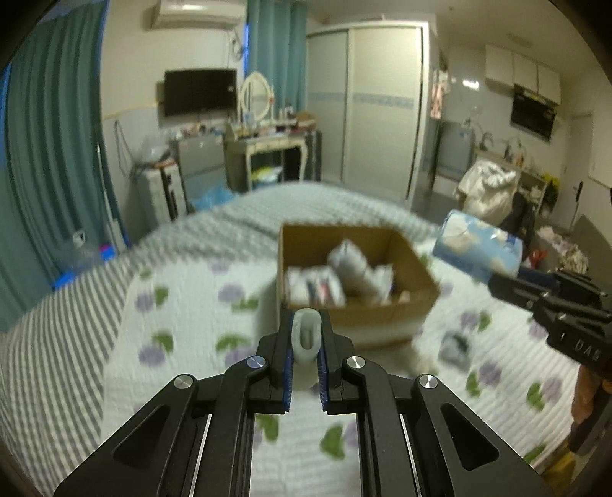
Question: From the camera, how far is the spot at pixel column 474, row 185 (centimeters)? Answer in JSON.
Answer: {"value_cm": 127.9}

Question: Give me the depth of the spot at pixel column 218, row 387. Answer in centimeters. Answer in JSON.
Answer: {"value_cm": 6.7}

Question: Any idea how far the spot at pixel column 218, row 387 is from the spot at pixel column 175, row 223 (centimeters)? Answer in JSON.
Answer: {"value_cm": 57.2}

Question: What is the distance between the camera and the spot at pixel column 269, row 266 (centimeters)? Answer in JSON.
Answer: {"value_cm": 45.1}

Question: Are the camera and the spot at pixel column 370, row 260 separated by more than 20 cm? Answer in JSON.
Answer: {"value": true}

Question: How far back from the lens is the spot at pixel column 461, row 192 (centimeters)? Answer in JSON.
Answer: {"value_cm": 145.3}

Question: Please report the distance between the lens and the spot at pixel column 175, row 223. Answer in centimeters. Answer in JSON.
Answer: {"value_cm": 53.8}

